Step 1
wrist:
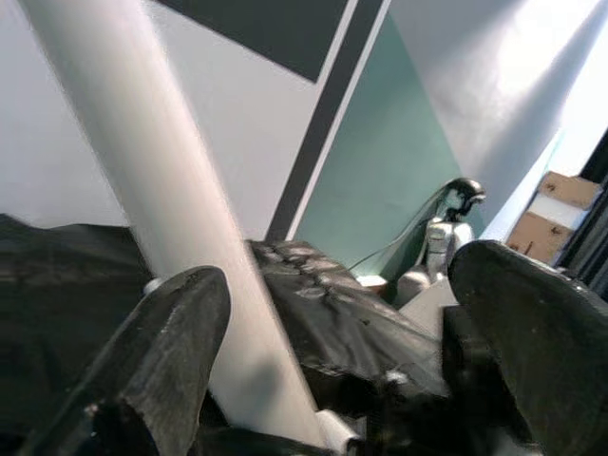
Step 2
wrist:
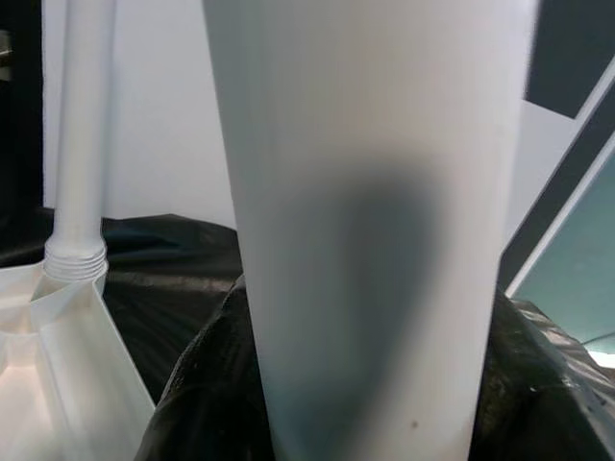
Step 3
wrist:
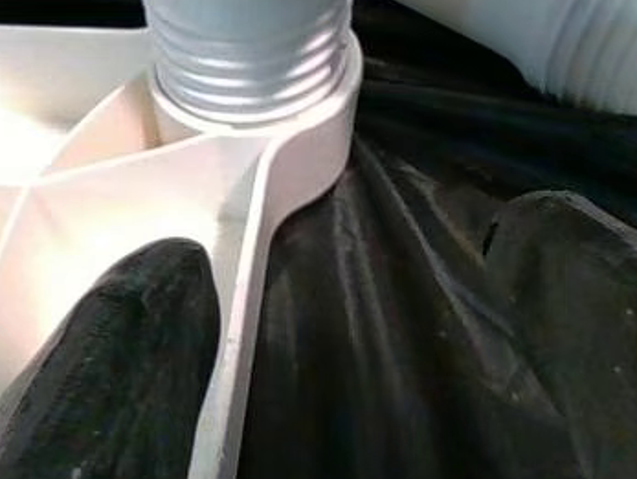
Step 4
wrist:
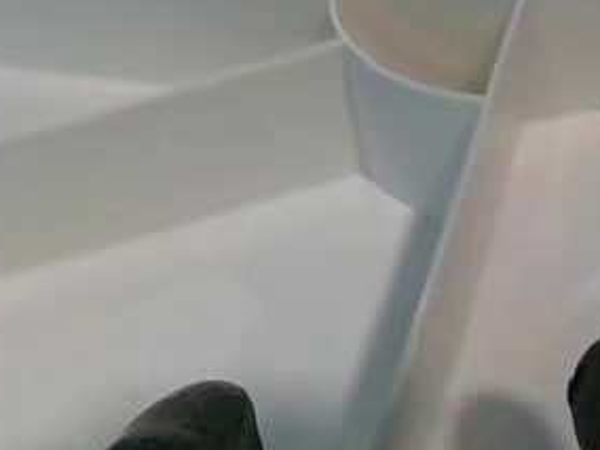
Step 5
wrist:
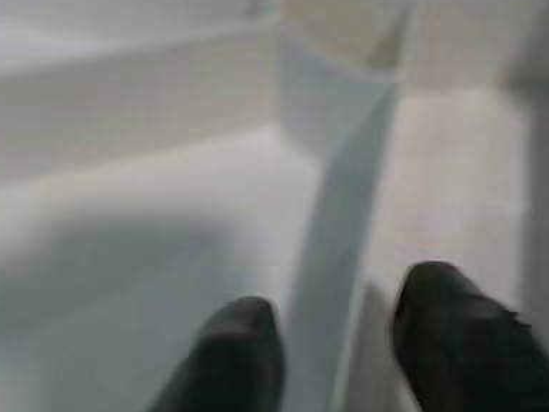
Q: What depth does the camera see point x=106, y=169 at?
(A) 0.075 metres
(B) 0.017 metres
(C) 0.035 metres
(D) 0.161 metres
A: D
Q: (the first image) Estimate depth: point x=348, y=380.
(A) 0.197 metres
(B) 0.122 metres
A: A
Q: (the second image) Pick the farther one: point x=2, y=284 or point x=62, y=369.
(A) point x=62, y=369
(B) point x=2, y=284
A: B
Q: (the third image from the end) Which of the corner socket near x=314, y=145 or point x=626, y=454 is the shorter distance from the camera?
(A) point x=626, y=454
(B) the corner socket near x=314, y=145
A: A
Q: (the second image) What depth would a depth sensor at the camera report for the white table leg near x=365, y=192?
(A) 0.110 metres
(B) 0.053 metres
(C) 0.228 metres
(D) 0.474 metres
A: B
